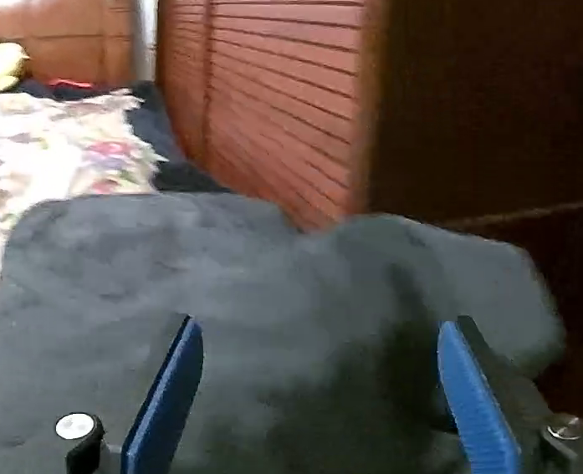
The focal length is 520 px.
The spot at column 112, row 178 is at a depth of 71 cm.
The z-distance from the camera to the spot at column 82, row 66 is 166 cm.
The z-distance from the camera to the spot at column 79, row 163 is 78 cm.
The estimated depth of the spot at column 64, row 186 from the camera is 68 cm.
